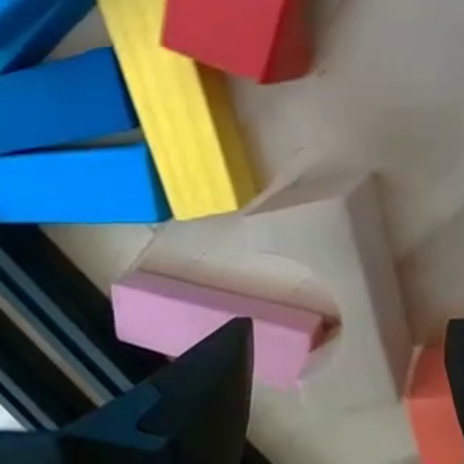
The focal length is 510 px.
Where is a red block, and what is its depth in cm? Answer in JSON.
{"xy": [235, 27], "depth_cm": 11.6}
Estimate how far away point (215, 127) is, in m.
0.144
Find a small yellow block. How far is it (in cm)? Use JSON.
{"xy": [181, 96], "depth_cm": 14.2}
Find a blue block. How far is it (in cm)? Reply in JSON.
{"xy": [47, 105], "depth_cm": 16.0}
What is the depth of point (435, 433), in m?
0.136
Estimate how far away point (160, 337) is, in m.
0.177
